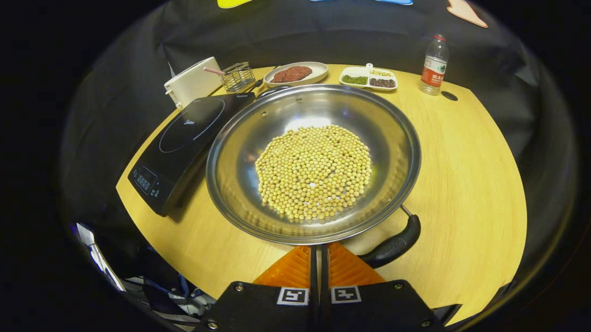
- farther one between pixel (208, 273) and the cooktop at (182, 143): the cooktop at (182, 143)
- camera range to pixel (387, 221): 18.3 centimeters
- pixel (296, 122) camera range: 27.2 centimeters
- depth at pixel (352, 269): 8.6 centimeters
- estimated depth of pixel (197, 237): 23.4 centimeters
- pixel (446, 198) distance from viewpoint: 17.4 centimeters
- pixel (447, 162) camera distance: 21.0 centimeters
